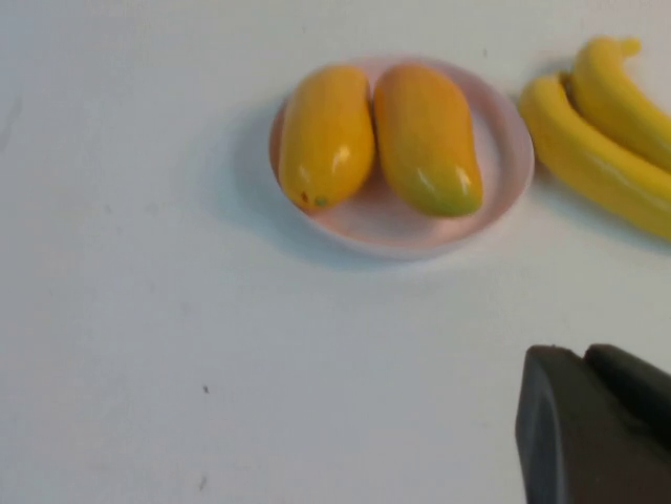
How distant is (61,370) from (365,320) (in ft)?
0.59

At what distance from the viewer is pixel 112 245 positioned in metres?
0.42

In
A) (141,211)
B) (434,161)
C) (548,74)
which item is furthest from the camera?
(548,74)

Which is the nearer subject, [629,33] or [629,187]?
[629,187]

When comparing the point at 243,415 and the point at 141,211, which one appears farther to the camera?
the point at 141,211

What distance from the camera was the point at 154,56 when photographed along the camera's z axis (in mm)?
537

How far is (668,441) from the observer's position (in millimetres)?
84

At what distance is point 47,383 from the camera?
368mm

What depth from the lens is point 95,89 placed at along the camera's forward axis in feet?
1.69

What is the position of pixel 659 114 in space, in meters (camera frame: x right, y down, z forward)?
(0.219, -0.101, 0.428)

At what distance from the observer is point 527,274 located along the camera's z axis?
15.95 inches

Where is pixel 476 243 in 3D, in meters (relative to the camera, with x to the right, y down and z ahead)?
(0.095, -0.015, 0.420)

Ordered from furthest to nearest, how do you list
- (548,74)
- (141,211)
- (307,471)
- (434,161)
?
1. (548,74)
2. (141,211)
3. (434,161)
4. (307,471)

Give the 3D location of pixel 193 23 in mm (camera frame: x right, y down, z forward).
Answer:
(-121, -212, 561)

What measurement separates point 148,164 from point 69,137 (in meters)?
0.07

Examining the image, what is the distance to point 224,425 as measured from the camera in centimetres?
35.0

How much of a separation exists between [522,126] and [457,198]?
0.328 ft

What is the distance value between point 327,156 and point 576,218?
0.571 ft

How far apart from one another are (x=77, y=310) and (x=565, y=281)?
30.5 centimetres

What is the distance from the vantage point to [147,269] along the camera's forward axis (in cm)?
41.4

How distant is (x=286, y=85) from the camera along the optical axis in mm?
515

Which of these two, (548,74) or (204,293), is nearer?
(204,293)

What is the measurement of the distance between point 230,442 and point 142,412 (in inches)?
2.12
